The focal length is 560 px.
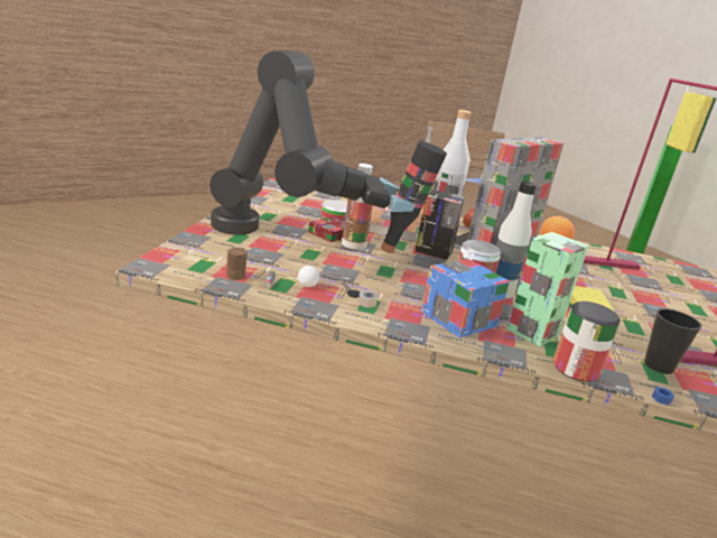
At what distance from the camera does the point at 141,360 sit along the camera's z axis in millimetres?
2142

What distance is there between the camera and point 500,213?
1112 millimetres

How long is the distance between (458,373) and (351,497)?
0.855 meters

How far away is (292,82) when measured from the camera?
106.7 cm

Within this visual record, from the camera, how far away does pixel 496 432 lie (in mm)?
2047

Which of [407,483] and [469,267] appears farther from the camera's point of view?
[407,483]

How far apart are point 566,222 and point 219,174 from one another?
867 millimetres

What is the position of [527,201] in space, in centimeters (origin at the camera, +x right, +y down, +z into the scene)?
(32.1, -12.9, 106.1)

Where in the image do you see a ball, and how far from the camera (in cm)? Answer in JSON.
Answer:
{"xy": [308, 276], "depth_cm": 102.8}

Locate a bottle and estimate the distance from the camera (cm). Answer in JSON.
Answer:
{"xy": [415, 189], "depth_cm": 107.8}

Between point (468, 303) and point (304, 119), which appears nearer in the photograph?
point (468, 303)

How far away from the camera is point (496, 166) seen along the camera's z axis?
3.564 feet

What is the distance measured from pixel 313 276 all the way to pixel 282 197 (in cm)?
54.7

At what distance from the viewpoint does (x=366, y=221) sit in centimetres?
123.9

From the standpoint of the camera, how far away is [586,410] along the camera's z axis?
2.247m

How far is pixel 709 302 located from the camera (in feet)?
4.147

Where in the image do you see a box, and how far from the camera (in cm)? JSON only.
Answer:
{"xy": [464, 297], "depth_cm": 93.2}

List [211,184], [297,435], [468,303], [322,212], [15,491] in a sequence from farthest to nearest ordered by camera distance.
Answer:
[297,435]
[15,491]
[322,212]
[211,184]
[468,303]

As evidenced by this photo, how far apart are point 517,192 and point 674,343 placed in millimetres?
401

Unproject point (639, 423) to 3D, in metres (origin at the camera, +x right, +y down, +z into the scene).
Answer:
(1.118, 0.613, 2.220)
